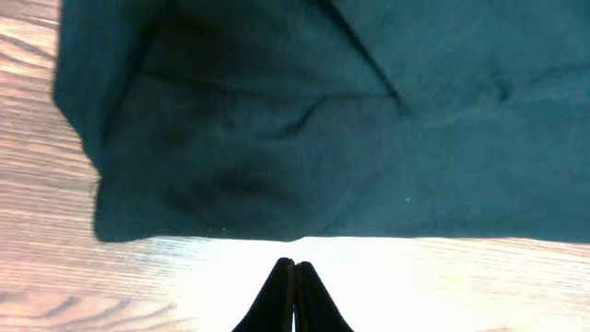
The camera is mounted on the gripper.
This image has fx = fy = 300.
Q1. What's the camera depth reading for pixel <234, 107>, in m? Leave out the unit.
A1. 0.141

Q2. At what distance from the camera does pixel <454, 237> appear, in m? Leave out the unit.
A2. 0.193

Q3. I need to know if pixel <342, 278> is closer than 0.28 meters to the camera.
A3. yes

